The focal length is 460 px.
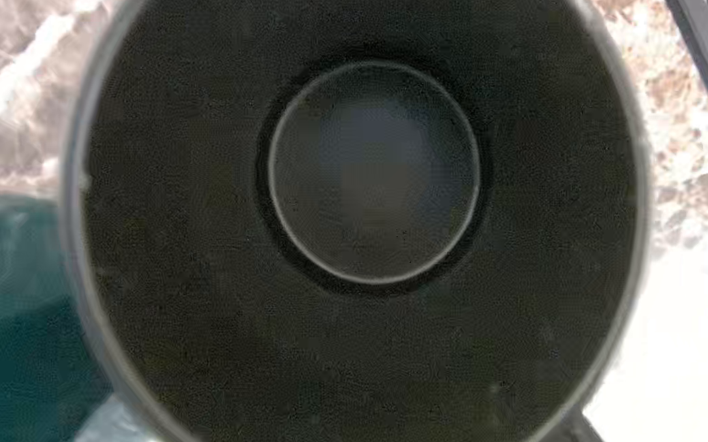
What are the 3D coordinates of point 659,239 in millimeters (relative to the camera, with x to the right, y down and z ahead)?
(113, 7, 153)

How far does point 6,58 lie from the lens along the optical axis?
0.157 metres

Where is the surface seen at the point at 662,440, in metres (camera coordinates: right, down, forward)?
(0.117, 0.078, 0.164)

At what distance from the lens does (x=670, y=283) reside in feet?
0.509

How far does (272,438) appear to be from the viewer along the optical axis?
0.076m

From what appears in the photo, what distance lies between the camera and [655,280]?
155 millimetres

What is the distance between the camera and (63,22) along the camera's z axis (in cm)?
15.5

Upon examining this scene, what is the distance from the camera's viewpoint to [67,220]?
6.3cm

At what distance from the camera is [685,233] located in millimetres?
152

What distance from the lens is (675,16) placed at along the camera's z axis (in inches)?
5.55

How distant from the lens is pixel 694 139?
0.147 metres
